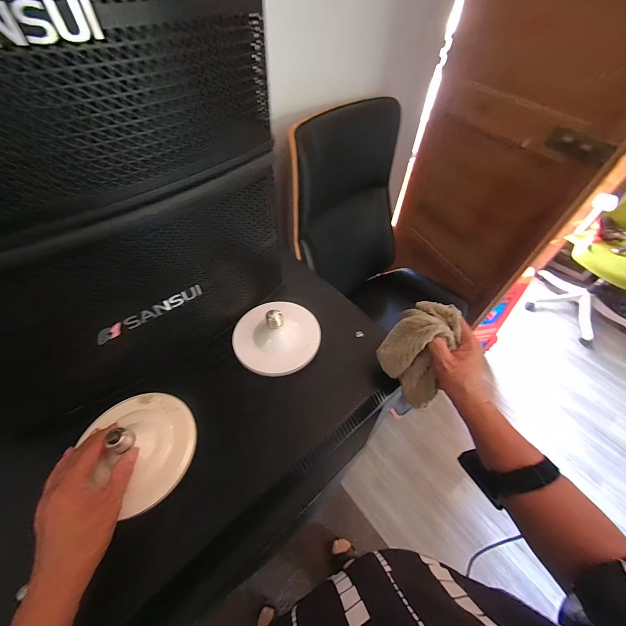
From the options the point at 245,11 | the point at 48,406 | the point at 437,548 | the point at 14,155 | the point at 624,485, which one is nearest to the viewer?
the point at 245,11

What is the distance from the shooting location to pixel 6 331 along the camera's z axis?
35.3cm

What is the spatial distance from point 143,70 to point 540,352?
2.239 metres

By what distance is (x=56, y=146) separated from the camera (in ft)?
1.098

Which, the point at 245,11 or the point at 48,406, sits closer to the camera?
the point at 245,11

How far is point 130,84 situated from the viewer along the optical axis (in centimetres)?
32.4

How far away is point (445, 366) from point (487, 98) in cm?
95.3

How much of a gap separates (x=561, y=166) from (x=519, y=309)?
1.572 meters

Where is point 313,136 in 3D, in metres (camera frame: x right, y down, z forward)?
(0.001, -0.576, 0.906)

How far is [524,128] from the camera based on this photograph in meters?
0.783

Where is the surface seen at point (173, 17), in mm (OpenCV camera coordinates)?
(-152, -322, 303)

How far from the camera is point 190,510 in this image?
1.275 ft

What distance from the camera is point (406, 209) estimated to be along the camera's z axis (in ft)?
4.294

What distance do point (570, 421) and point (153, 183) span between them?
203.2 cm

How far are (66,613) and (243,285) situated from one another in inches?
17.15

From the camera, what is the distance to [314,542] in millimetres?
1050

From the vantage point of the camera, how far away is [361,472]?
1188mm

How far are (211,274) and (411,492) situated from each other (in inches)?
50.74

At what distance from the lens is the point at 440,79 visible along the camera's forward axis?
3.183 feet

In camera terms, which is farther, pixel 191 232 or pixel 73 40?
pixel 191 232

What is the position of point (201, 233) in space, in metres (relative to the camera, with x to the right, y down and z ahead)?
(-0.194, -0.138, 0.482)

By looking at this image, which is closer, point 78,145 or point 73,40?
point 73,40

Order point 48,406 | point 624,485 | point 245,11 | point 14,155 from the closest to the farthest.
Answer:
point 245,11 → point 14,155 → point 48,406 → point 624,485
